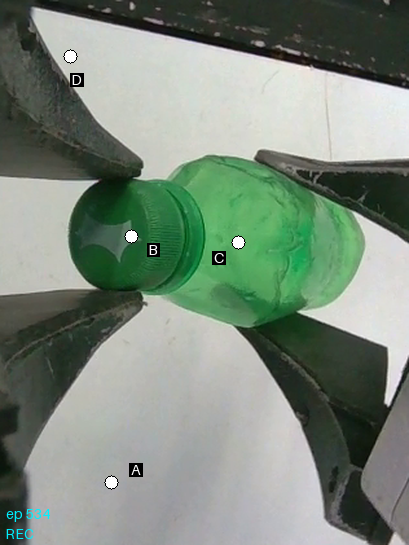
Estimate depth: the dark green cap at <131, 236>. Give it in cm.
14
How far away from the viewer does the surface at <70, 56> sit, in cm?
38
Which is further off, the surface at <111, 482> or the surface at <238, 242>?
surface at <111, 482>
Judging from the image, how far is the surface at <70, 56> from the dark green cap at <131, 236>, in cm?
29
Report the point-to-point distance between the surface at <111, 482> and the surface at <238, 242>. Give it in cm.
40
